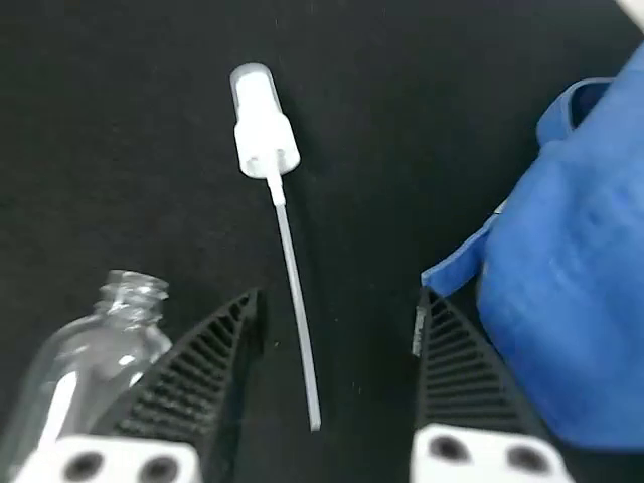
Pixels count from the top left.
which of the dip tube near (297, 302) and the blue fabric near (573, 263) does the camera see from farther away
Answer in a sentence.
The dip tube is deeper.
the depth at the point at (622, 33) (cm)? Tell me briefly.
Looks like 23.2cm.
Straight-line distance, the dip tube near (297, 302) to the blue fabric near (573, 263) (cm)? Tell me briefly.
Around 9.6cm, point to point.
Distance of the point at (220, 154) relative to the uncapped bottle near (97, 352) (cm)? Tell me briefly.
Around 9.0cm.
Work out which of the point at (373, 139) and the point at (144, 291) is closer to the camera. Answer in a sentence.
The point at (144, 291) is nearer.
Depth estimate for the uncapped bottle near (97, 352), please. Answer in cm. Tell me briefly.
Around 16.1cm.
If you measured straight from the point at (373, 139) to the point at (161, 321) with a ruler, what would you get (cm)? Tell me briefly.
approx 11.8cm
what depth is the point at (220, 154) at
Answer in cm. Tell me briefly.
Estimated at 19.3cm.
